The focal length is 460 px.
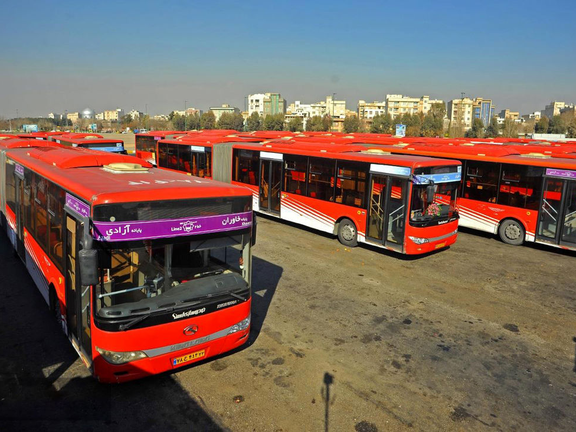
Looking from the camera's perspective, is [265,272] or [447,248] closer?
[265,272]

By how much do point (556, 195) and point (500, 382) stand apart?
29.1 feet

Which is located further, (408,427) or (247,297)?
(247,297)

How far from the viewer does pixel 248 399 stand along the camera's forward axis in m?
5.77

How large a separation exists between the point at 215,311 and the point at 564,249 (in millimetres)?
12513

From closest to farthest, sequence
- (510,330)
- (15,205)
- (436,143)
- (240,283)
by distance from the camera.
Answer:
(240,283) → (510,330) → (15,205) → (436,143)

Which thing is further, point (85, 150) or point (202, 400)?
point (85, 150)

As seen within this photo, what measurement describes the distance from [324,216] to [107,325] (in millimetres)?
9866

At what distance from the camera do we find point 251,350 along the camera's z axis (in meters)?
7.07

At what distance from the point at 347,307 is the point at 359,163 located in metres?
5.38

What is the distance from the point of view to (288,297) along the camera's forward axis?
933cm

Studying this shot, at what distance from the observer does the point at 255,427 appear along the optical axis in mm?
5229

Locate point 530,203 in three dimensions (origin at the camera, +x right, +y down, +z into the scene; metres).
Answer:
(7.48, -0.37, 13.82)

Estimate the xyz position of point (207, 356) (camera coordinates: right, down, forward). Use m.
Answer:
(-1.07, 1.87, 6.15)

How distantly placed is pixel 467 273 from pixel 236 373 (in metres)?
7.21

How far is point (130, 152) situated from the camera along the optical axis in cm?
4058

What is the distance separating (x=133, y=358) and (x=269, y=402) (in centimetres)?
173

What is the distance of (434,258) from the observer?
12.7m

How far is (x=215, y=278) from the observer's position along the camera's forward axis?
618cm

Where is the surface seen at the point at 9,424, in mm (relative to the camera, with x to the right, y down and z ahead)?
(-3133, 2352, 5279)

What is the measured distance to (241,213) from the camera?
612cm

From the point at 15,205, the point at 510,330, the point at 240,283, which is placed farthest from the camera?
the point at 15,205

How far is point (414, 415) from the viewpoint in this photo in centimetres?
552
